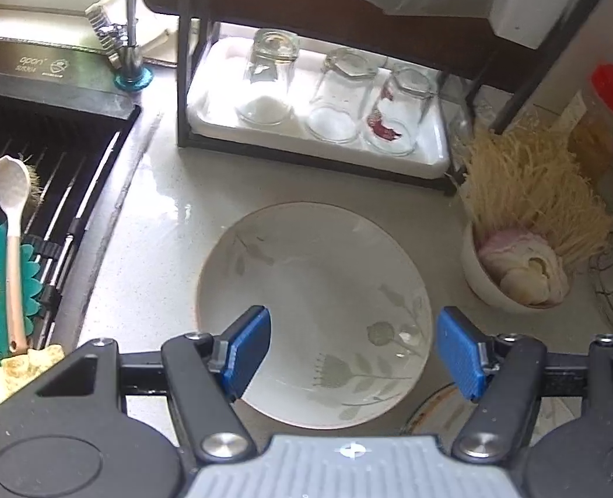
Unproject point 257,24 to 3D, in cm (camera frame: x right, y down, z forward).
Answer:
(-5.1, -21.2, 37.9)

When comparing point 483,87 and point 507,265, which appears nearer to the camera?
point 507,265

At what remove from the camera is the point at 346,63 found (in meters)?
0.397

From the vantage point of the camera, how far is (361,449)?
6.2 centimetres

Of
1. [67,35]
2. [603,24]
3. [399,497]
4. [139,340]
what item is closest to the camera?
[399,497]

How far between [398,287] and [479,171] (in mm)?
122

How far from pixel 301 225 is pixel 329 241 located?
27mm

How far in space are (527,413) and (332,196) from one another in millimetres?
363

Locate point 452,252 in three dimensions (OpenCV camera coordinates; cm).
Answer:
(14.5, 0.4, 42.2)

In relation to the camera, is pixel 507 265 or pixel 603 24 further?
pixel 603 24

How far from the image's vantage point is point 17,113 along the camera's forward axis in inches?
16.03

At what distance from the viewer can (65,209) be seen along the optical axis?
1.429 feet

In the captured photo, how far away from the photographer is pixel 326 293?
36.9 centimetres

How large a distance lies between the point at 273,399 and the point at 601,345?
0.255m

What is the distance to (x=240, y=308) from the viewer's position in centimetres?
34.9

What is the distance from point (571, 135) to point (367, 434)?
42.2cm

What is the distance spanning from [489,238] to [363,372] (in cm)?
15.0

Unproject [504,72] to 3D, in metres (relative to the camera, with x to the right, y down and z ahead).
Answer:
(0.203, -0.181, 0.394)

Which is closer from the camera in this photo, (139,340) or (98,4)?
(139,340)

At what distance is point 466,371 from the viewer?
0.109 metres

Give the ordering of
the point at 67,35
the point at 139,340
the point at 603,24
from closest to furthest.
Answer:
the point at 139,340, the point at 603,24, the point at 67,35

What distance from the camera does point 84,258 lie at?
339 millimetres

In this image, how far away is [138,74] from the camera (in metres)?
0.433
